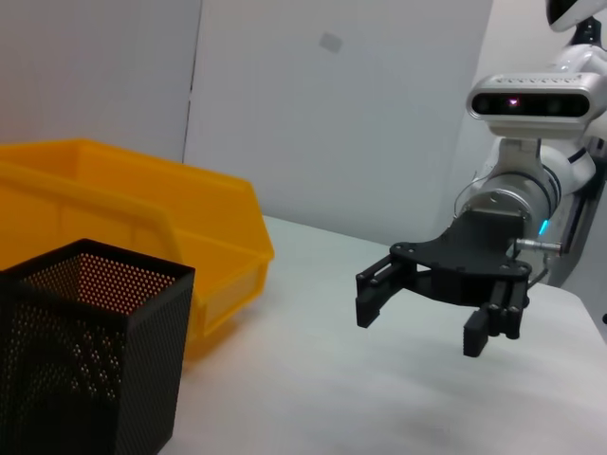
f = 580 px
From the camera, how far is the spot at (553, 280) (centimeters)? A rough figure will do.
Roughly 202 cm from the viewpoint.

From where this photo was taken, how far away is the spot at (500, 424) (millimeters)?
I'd estimate 434 mm.

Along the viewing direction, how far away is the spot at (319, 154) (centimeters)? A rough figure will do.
87 cm or so.

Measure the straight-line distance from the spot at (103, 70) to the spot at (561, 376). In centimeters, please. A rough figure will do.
About 57 cm.

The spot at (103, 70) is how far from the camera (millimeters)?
Looks like 656 mm.

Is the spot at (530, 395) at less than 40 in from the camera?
Yes.

